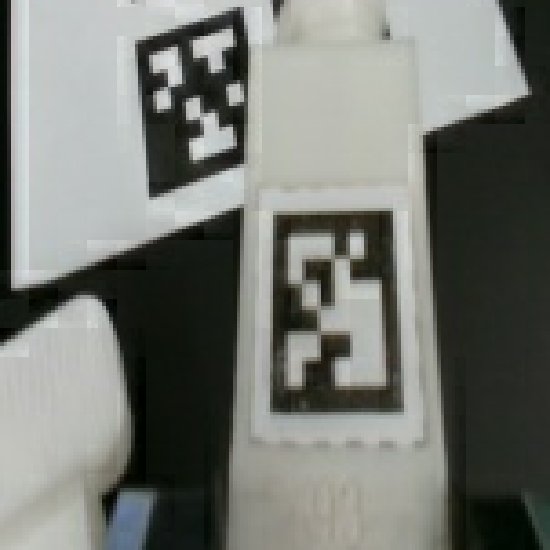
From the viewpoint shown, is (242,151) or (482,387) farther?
(242,151)

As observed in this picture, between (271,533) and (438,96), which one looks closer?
(271,533)

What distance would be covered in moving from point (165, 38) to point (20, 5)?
0.224ft

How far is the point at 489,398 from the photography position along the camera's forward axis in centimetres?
20.1

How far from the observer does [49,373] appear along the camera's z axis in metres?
0.186

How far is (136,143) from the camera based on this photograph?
0.238 metres

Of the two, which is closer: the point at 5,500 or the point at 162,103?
the point at 5,500

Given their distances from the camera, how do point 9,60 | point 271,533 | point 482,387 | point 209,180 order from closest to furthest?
point 271,533 < point 482,387 < point 209,180 < point 9,60

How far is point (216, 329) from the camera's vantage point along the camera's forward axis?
21.3 centimetres

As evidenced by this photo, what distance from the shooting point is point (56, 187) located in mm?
233

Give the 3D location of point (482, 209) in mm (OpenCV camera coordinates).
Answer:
(82, -14, 223)

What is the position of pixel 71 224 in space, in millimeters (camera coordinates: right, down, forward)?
(-79, -11, 228)

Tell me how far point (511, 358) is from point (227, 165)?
0.380ft

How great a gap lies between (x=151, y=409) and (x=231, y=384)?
0.093 ft

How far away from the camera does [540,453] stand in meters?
0.194

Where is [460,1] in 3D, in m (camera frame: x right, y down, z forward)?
(0.084, -0.069, 0.254)

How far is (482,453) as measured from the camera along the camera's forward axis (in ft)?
0.641

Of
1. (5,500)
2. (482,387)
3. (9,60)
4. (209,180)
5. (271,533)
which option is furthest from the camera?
(9,60)

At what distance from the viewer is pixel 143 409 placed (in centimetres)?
20.5

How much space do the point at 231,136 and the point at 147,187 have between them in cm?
3.6

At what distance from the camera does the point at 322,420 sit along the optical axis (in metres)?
0.081

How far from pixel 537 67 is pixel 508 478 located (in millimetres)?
107

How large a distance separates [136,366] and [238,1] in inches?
4.17
